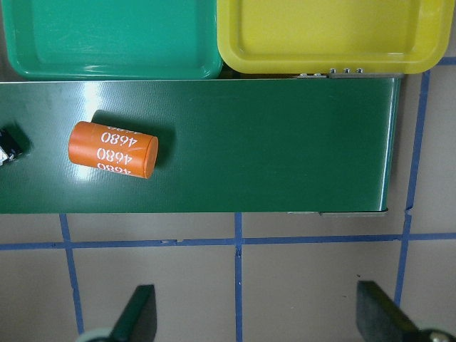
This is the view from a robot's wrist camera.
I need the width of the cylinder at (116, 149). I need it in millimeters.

46 millimeters

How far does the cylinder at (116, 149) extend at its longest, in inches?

3.6 inches

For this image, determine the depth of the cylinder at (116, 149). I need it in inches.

13.6 inches

